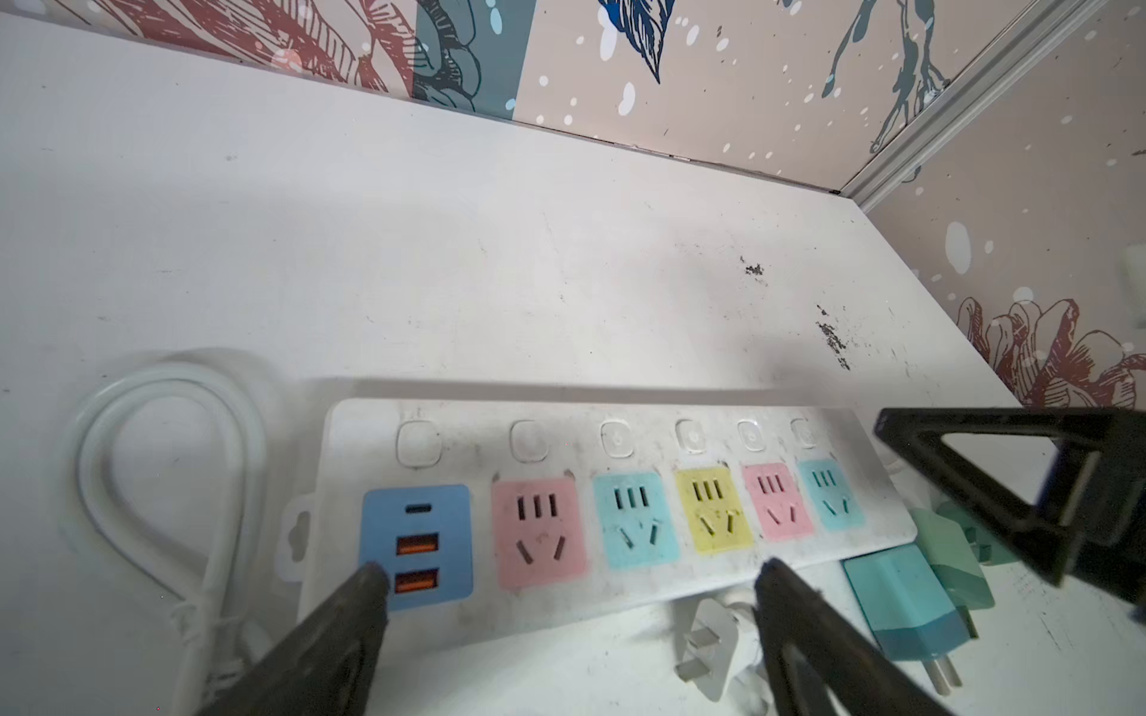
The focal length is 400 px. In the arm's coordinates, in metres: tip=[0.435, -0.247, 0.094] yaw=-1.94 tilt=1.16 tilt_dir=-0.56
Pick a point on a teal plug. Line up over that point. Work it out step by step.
Teal plug: pixel (917, 625)
Going straight down, the gripper lands at: (505, 609)
Offset right in the picture ≈ 0.216 m
Offset up in the picture ≈ 0.000 m
Picture right, in the arm's axes = (cos(yaw), sin(yaw)) = (cos(-1.94), sin(-1.94)) = (-0.361, -0.933)
Picture up, in the arm's axes = (-sin(yaw), cos(yaw)) = (0.933, -0.361)
Move = offset right * picture right + offset up * picture up = 0.216 * (-0.361, -0.933) + 0.000 * (0.933, -0.361) = (-0.078, -0.202) m
Goal = tip + move = (0.435, -0.247) + (-0.078, -0.202) = (0.357, -0.449) m
Distance to move = sqrt((-0.078)^2 + (-0.202)^2) = 0.217 m
Lined up to begin with (within 0.02 m)? 0.217 >= 0.02, so no
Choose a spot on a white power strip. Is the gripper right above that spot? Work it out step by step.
White power strip: pixel (531, 515)
Going straight down, the gripper lands at: (505, 609)
Offset right in the picture ≈ 0.006 m
Offset up in the picture ≈ 0.028 m
Picture right, in the arm's axes = (cos(yaw), sin(yaw)) = (cos(-1.94), sin(-1.94)) = (-0.361, -0.933)
Picture up, in the arm's axes = (-sin(yaw), cos(yaw)) = (0.933, -0.361)
Move = offset right * picture right + offset up * picture up = 0.006 * (-0.361, -0.933) + 0.028 * (0.933, -0.361) = (0.024, -0.016) m
Goal = tip + move = (0.435, -0.247) + (0.024, -0.016) = (0.459, -0.263) m
Distance to move = sqrt(0.024^2 + (-0.016)^2) = 0.029 m
Lined up (within 0.02 m)? 0.029 >= 0.02, so no
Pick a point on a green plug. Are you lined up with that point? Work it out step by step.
Green plug: pixel (940, 540)
Going straight down, the gripper lands at: (505, 609)
Offset right in the picture ≈ 0.267 m
Offset up in the picture ≈ 0.041 m
Picture right, in the arm's axes = (cos(yaw), sin(yaw)) = (cos(-1.94), sin(-1.94)) = (-0.361, -0.933)
Picture up, in the arm's axes = (-sin(yaw), cos(yaw)) = (0.933, -0.361)
Move = offset right * picture right + offset up * picture up = 0.267 * (-0.361, -0.933) + 0.041 * (0.933, -0.361) = (-0.058, -0.264) m
Goal = tip + move = (0.435, -0.247) + (-0.058, -0.264) = (0.377, -0.511) m
Distance to move = sqrt((-0.058)^2 + (-0.264)^2) = 0.270 m
Lined up (within 0.02 m)? 0.270 >= 0.02, so no
